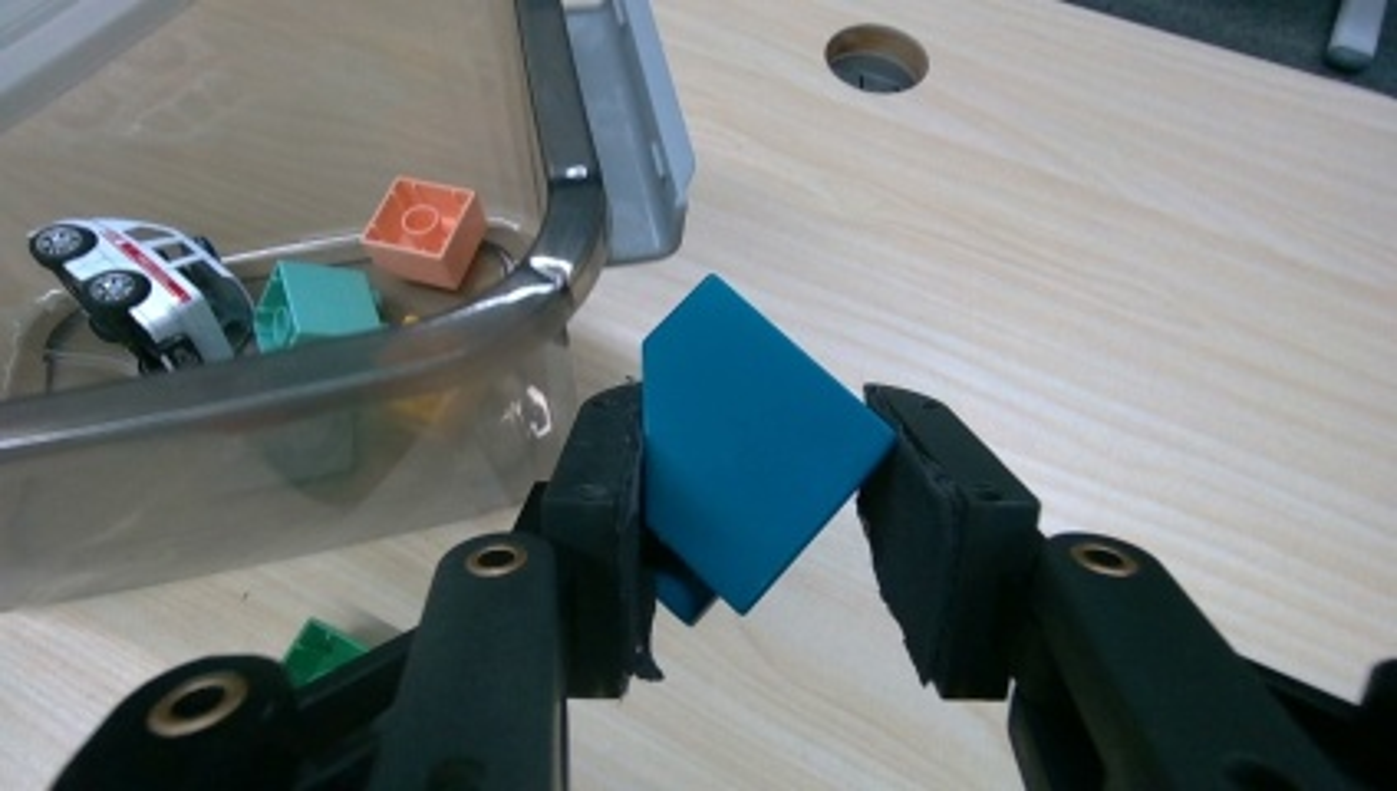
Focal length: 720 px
> Keeping the orange brick at 423,229 visible while masking the toy car, from which side of the image should a card slide in: right or left?
Left
> Knock the blue plastic brick at 752,436 into the green brick at 317,308: which way does the green brick at 317,308 go on camera, left or right?
Left
> Shove the toy car away from the orange brick at 423,229: does it go left or right in this picture?
Left
> Sweeping your eyes across the image from right to left, which do you reach first, the green brick at 317,308 or the blue plastic brick at 752,436?
The blue plastic brick
